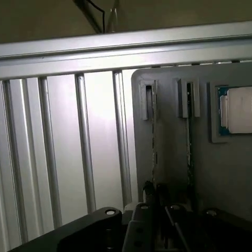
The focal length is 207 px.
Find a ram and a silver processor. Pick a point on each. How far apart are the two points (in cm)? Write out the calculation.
Ram: at (153, 152), depth ≈ 19.1 cm
Silver processor: at (247, 109), depth ≈ 18.4 cm
Difference in the image plane ≈ 9.2 cm
Depth difference = 19.1 - 18.4 = 0.7 cm
Distance = sqrt(difference in the image plane^2 + depth difference^2) = sqrt(9.2^2 + 0.7^2) = 9.2 cm
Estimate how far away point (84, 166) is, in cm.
22.0
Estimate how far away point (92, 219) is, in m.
0.09
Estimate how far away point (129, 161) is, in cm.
21.7
